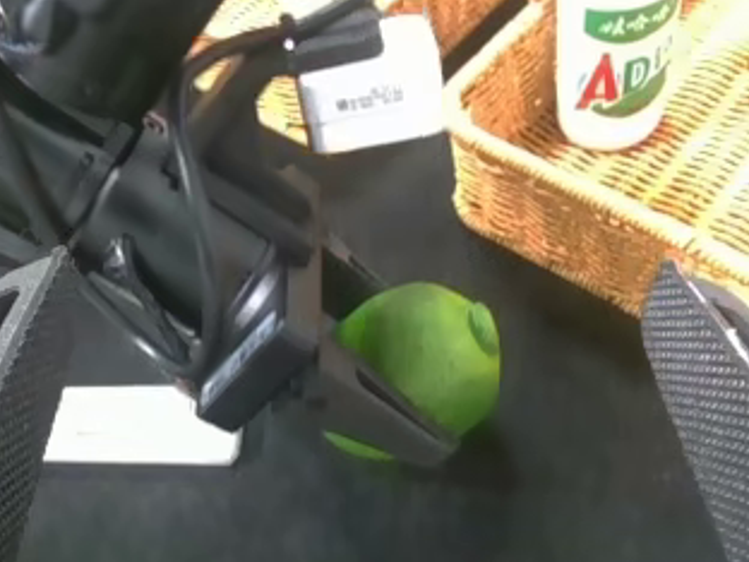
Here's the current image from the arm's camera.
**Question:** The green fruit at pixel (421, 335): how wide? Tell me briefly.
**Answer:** Maybe 5.8cm.

